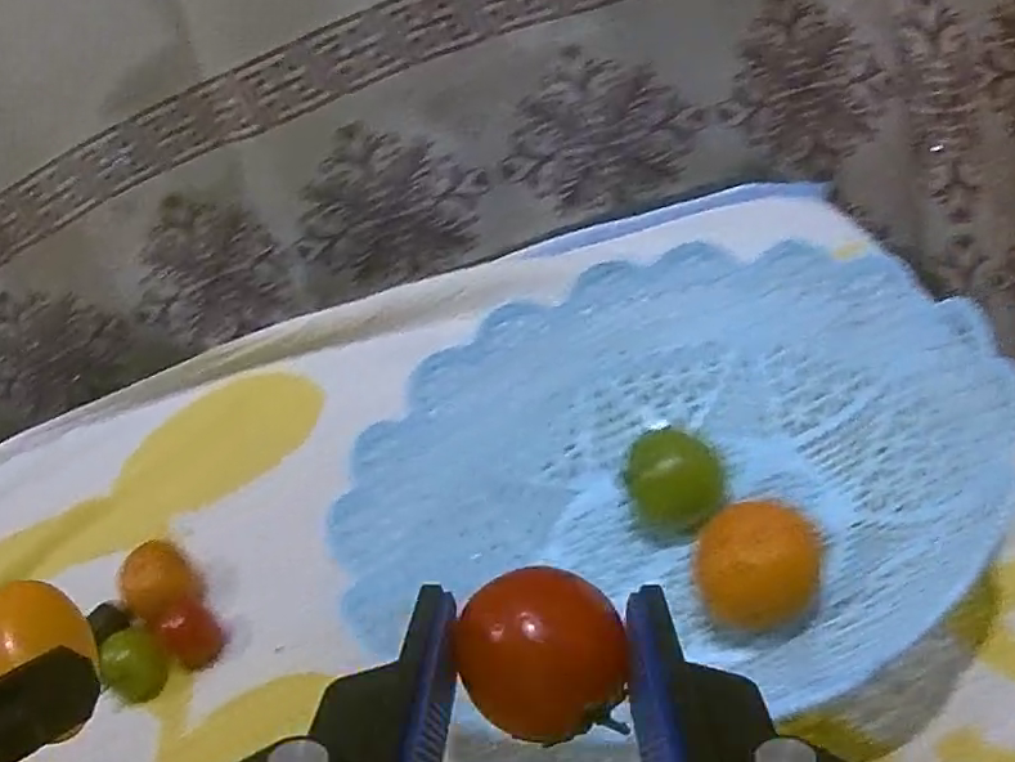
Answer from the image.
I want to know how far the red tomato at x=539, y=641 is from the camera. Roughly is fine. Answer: about 0.11 m
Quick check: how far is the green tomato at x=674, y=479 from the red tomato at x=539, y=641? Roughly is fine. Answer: about 0.14 m
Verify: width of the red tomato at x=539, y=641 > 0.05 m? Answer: no
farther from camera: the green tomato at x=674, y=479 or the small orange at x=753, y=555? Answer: the green tomato
